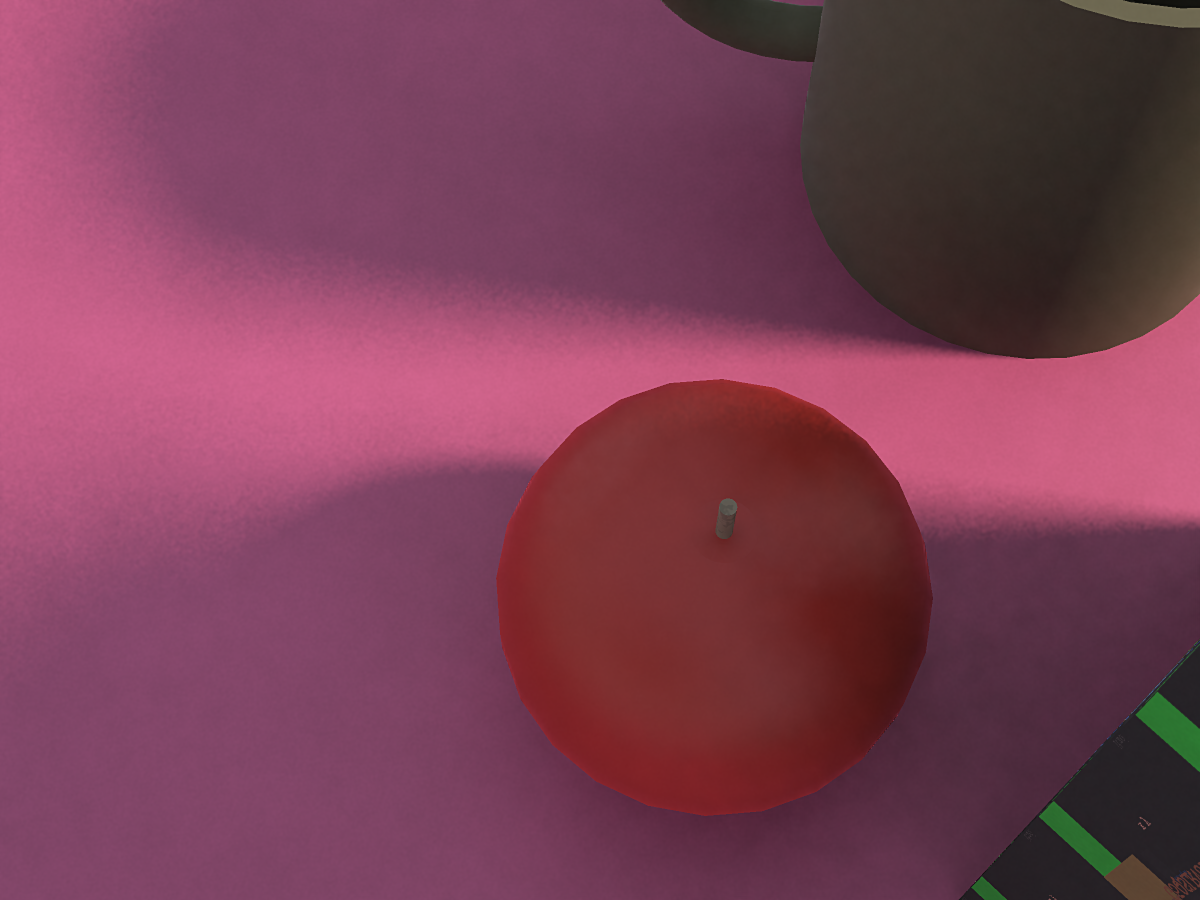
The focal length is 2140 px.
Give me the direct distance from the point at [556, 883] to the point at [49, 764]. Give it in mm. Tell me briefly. It comes to 87 millimeters.
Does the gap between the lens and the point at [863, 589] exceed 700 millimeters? no
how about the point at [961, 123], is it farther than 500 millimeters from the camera no
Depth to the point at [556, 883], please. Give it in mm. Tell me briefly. The depth is 352 millimeters.
